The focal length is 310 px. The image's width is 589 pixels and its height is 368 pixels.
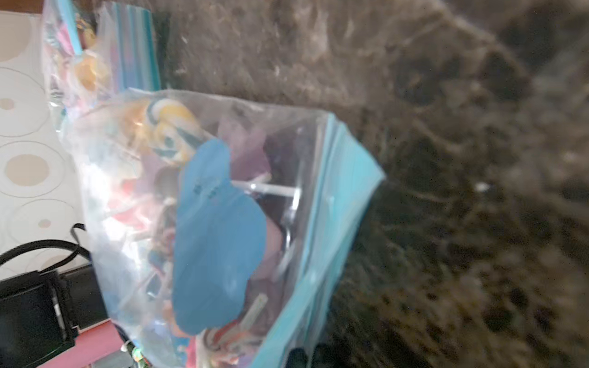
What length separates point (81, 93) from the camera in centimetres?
20.9

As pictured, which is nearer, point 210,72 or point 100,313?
point 210,72

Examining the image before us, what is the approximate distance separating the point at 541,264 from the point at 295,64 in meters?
0.065

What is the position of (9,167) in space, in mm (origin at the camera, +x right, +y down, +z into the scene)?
(-476, -26, 546)

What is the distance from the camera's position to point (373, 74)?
0.062 meters

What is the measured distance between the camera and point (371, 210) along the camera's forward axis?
0.069 metres

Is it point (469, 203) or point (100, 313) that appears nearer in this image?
point (469, 203)

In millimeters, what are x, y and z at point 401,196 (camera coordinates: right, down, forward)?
(22, 2, 62)

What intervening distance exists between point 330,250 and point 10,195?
0.700 m

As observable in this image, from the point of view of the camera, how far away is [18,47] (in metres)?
0.481

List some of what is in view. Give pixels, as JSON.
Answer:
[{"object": "bag", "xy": [136, 179]}]

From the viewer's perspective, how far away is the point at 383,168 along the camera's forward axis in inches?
2.53

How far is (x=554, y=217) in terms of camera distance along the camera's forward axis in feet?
0.138

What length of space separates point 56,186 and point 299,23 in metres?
0.686

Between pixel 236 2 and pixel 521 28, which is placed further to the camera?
pixel 236 2

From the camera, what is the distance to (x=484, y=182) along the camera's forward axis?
4.9 centimetres

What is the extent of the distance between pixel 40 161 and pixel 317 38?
66.9 centimetres

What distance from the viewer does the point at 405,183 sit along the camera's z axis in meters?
0.061
